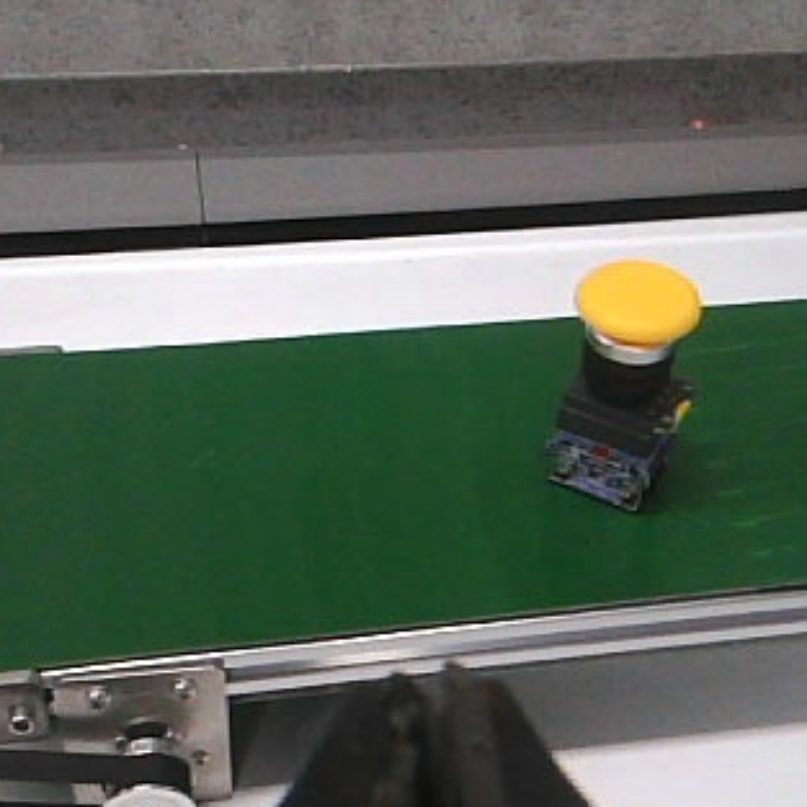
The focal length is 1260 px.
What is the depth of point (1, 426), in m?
0.438
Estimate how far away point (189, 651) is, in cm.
37.0
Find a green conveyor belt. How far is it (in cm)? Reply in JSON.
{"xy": [27, 511], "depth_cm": 40.8}
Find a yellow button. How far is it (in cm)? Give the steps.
Location: (635, 300)
Edge pixels: (576, 304), (700, 304)
Apparent span = 700 - 576 = 124 px
True span: about 3.7 cm
Depth = focal length * true span / apparent span = 1260 * 3.7 / 124 = 37.6 cm
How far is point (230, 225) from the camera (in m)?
0.649
